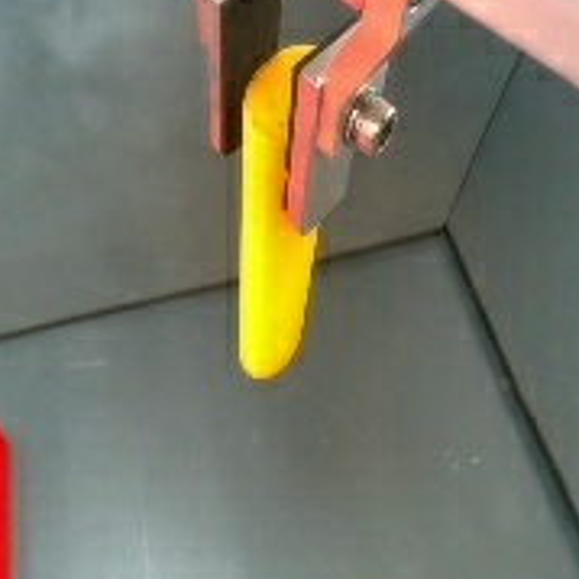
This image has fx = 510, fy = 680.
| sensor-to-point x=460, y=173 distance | 399 millimeters |
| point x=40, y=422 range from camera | 321 millimeters |
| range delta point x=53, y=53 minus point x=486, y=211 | -71 millimeters |
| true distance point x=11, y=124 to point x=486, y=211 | 337 millimeters |
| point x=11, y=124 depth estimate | 315 millimeters |
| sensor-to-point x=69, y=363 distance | 341 millimeters |
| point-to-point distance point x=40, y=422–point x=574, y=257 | 354 millimeters |
